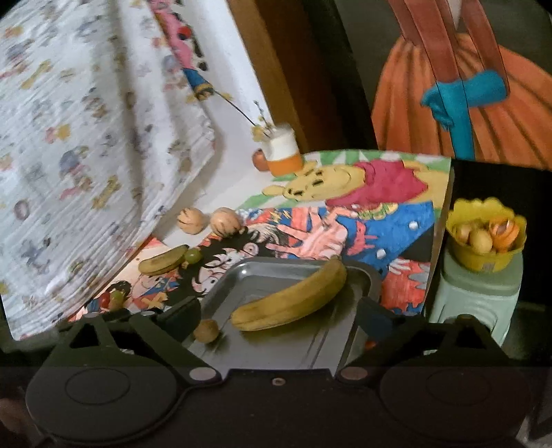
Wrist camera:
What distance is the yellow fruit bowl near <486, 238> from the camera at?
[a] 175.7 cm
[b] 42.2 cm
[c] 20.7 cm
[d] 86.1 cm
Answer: [b] 42.2 cm
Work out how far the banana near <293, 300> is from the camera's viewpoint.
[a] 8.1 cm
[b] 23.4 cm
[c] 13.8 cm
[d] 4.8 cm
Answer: [b] 23.4 cm
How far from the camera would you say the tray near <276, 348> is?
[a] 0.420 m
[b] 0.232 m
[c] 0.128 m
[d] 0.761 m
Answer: [b] 0.232 m
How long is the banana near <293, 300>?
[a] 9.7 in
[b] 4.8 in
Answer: [b] 4.8 in
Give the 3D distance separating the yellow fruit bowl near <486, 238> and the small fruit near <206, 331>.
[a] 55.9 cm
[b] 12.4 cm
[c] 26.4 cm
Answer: [a] 55.9 cm
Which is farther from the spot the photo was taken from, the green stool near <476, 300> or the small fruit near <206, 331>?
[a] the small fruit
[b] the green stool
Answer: [b] the green stool
